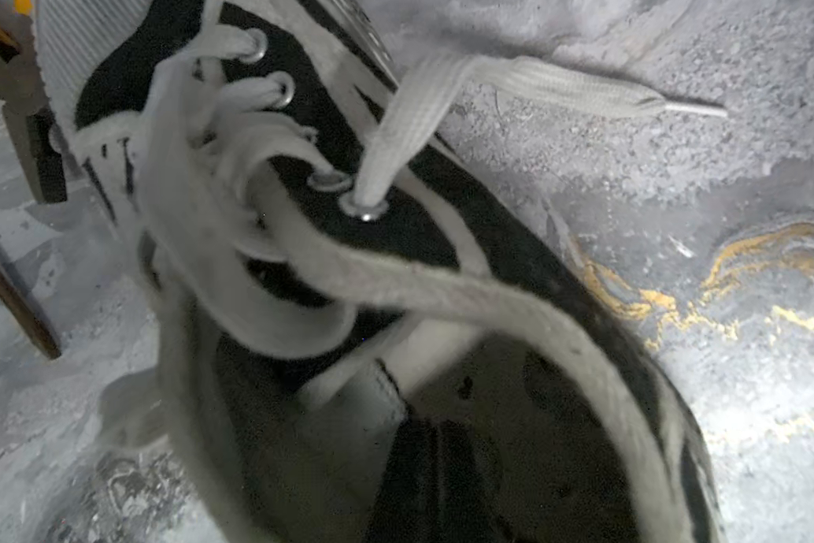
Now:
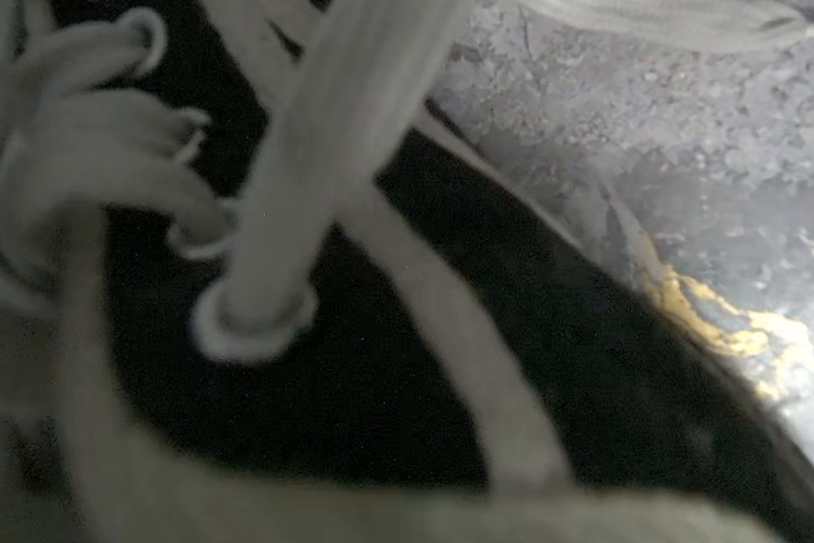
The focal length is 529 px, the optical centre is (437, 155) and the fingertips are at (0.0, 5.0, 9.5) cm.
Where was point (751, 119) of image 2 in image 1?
[637, 159]
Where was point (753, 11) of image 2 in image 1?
[633, 92]
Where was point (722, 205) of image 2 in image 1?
[620, 215]
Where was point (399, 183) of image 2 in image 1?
[420, 168]
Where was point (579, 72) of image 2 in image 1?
[530, 124]
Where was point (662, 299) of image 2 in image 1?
[582, 280]
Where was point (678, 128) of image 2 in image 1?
[593, 163]
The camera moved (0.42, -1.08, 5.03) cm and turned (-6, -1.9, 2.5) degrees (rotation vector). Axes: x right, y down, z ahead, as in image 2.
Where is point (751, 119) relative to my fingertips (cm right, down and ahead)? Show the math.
Match in image 1: (637, 159)
Lens distortion: small
Corrected for the turn = (637, 159) rotated by (6, 1.9, -2.5) degrees = (657, 94)
Shift in x = 657 - 751 = -94 px
Pixels from centre = 657 - 437 = 220 px
Depth = (focal length * move right - pixels from centre * move ahead) / shift = (529 * 0.42 - 220 * 5.03) / (-94) = (222.18 - 1106.6) / (-94) = -884.42 / (-94) = 9.4 cm
Right of the camera = (x - centre x) * depth / focal length = (751 - 437) * 9.4 / 529 = 5.6 cm
Down from the camera = (y - centre y) * depth / focal length = (119 - 155) * 9.4 / 529 = -0.6 cm
From the fingertips = (right, down, depth) - fingertips = (5.6, -0.6, 9.4) - (0.0, 5.0, 9.5) = (5.6, -5.6, -0.1) cm
Between the fingers? no
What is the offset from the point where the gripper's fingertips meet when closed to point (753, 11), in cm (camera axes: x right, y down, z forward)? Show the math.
Match in image 1: (633, 92)
Lens distortion: small
Corrected for the turn = (633, 92) rotated by (6, 1.9, -2.5) degrees = (653, 24)
Shift in x = 653 - 753 = -100 px
Pixels from centre = 653 - 437 = 216 px
Depth = (focal length * move right - pixels from centre * move ahead) / shift = (529 * 0.42 - 216 * 5.03) / (-100) = (222.18 - 1086.48) / (-100) = -864.3 / (-100) = 8.6 cm
Right of the camera ≈ 5.2 cm
Down from the camera ≈ -2.2 cm
From the fingertips = (right, down, depth) - fingertips = (5.2, -2.2, 8.6) - (0.0, 5.0, 9.5) = (5.2, -7.2, -0.9) cm
Between the fingers? no
